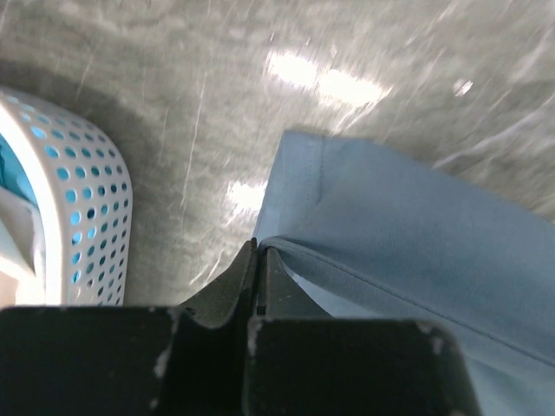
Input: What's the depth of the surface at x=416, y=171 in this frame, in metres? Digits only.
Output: 0.180
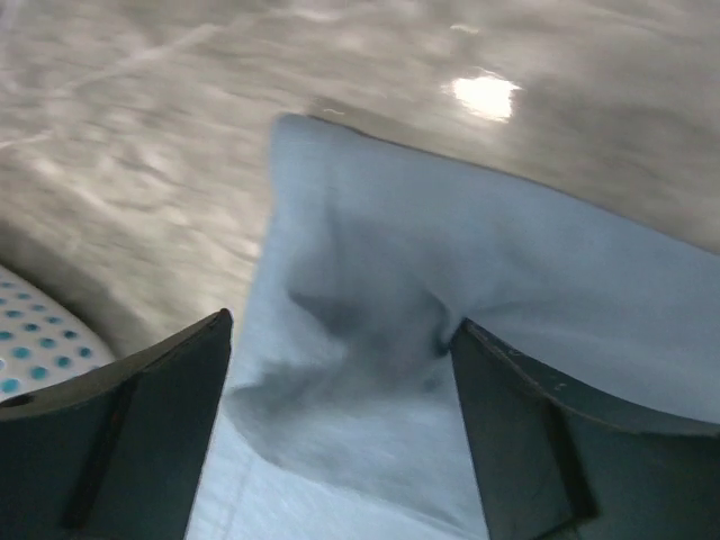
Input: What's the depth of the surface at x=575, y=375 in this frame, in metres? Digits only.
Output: 0.142
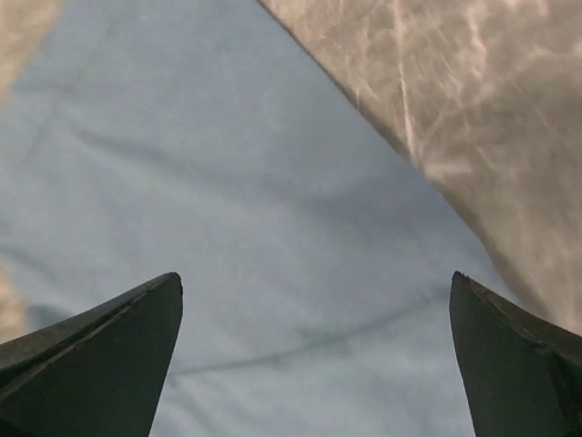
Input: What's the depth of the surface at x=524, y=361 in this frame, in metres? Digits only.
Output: 0.086
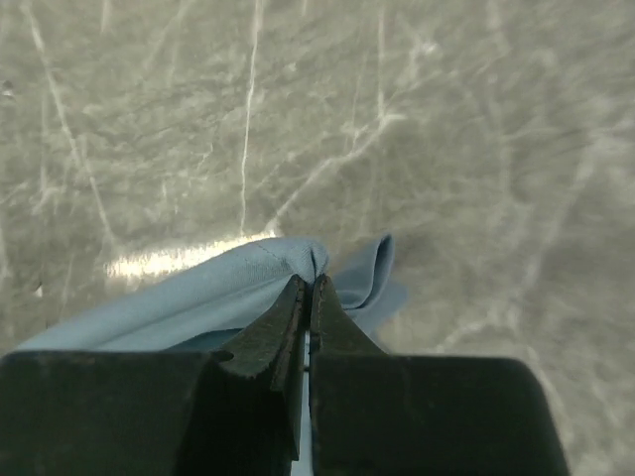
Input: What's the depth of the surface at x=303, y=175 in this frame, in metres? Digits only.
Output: 0.344
